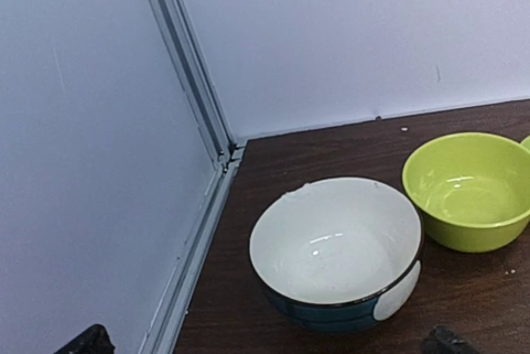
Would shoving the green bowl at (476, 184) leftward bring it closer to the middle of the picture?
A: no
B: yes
B
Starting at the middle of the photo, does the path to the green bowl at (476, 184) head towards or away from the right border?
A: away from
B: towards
B
